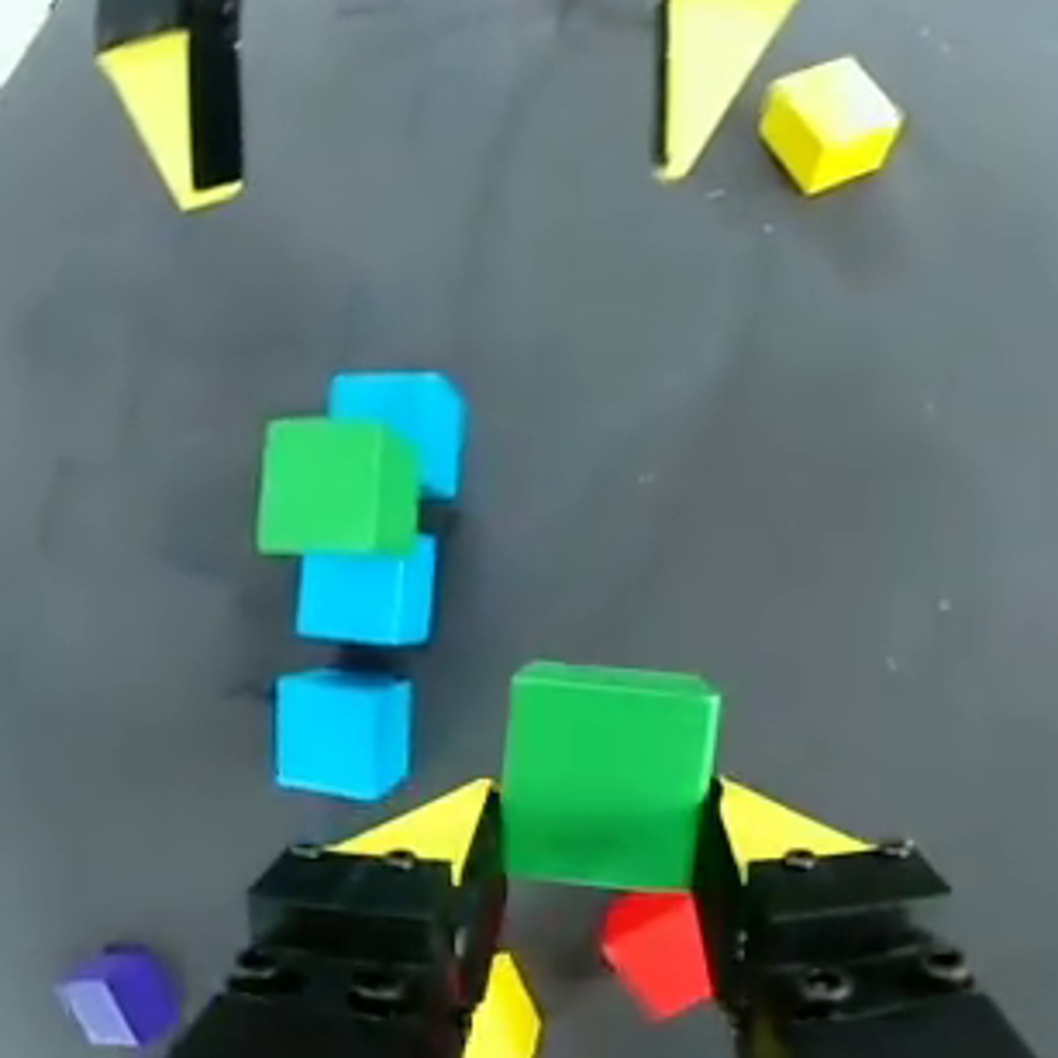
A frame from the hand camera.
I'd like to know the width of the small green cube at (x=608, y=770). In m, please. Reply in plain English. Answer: The true width of the small green cube at (x=608, y=770) is 0.03 meters.
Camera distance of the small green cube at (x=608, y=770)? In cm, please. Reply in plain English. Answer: The small green cube at (x=608, y=770) is at a depth of 10 centimeters.
